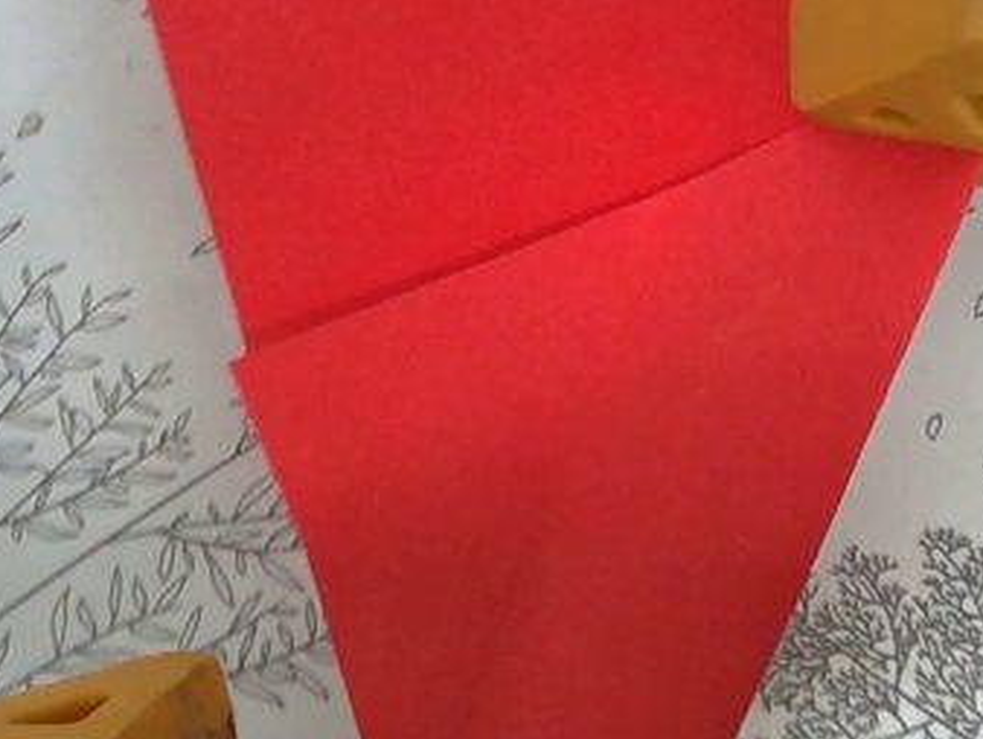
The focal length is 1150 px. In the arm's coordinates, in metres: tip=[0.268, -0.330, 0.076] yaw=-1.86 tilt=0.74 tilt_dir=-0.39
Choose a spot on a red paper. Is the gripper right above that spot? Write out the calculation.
Red paper: at (571, 452)
Going straight down, the gripper lands at: (624, 686)
Gap right in the picture ≈ -0.006 m
Gap up in the picture ≈ 0.023 m
Picture right, in the arm's axes = (cos(yaw), sin(yaw)) = (cos(-1.86), sin(-1.86)) = (-0.285, -0.958)
Picture up, in the arm's axes = (-sin(yaw), cos(yaw)) = (0.958, -0.285)
Move = gap right × picture right + gap up × picture up = -0.006 × (-0.285, -0.958) + 0.023 × (0.958, -0.285) = (0.024, -0.001) m
New position = tip + move = (0.268, -0.330) + (0.024, -0.001) = (0.292, -0.331) m
Distance to move = √(0.024² + (-0.001)²) = 0.024 m
Lined up (within 0.02 m)? 0.024 ≥ 0.02, so no
